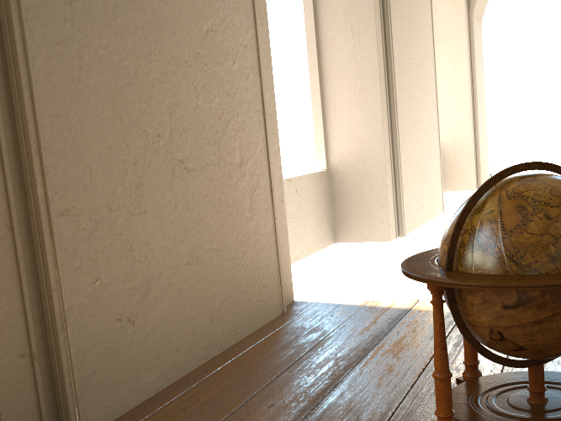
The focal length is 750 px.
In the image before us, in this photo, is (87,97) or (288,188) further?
(288,188)

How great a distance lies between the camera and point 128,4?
5.11 metres

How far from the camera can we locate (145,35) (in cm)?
528

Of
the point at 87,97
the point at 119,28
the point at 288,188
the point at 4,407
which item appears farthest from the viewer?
the point at 288,188

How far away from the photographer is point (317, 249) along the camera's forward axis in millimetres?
10839

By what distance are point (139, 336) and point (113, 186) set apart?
1013mm

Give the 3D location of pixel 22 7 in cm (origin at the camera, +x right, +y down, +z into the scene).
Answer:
(-140, -109, 417)

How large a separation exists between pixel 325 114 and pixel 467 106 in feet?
25.9

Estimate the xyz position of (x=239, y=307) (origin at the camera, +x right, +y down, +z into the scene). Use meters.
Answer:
(-0.35, 0.83, 6.34)

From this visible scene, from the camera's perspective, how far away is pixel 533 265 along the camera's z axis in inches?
125

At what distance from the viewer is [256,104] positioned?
684 cm

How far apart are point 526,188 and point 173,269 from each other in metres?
2.85

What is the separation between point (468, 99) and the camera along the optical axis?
18116 mm

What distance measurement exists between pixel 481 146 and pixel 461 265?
1624 cm

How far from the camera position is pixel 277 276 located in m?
7.10

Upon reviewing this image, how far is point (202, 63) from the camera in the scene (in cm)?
598

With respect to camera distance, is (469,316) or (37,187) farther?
(37,187)

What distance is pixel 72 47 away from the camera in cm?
456

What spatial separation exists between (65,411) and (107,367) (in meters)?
0.42

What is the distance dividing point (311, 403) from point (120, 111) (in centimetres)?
225

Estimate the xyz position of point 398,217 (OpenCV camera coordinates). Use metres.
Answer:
(1.82, 0.11, 11.50)

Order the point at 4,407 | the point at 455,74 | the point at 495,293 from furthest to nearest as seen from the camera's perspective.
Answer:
the point at 455,74 → the point at 4,407 → the point at 495,293

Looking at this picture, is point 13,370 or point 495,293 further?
point 13,370
